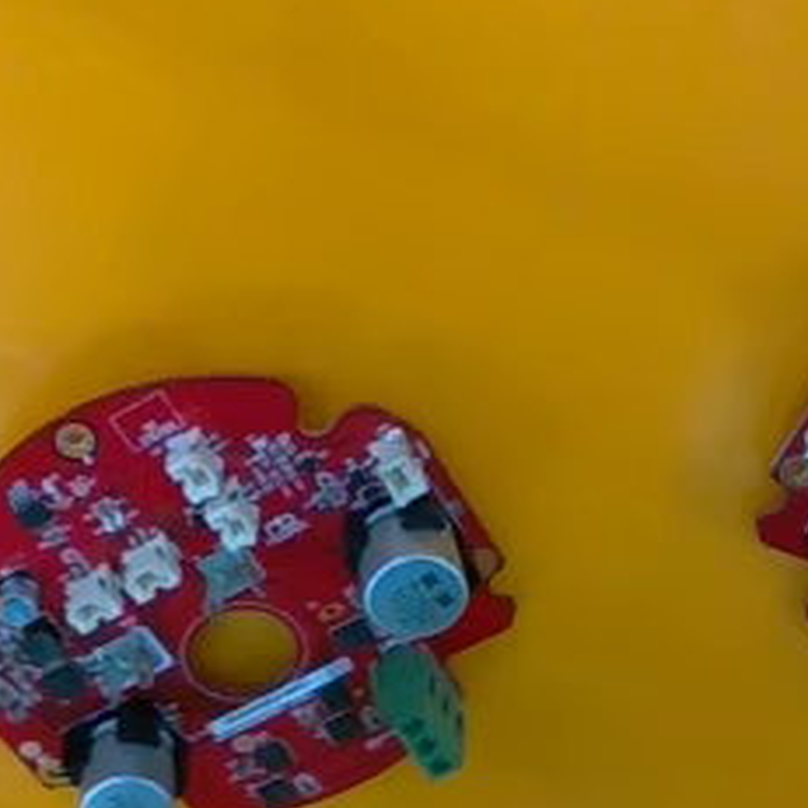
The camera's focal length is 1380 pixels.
[request] Give the 3D distance separating the green connector at <414, 694> and the red circuit board at <92, 484>. Reply in plain English.
[reply] Just about 2.5 in.
[request] distance from camera to the red circuit board at <92, 484>? Reply in plain English.
[reply] Around 8.6 in.
[request] Tell me the actual length of the green connector at <414, 694>. Reply in plain English.
[reply] I make the green connector at <414, 694> about 0.8 in.
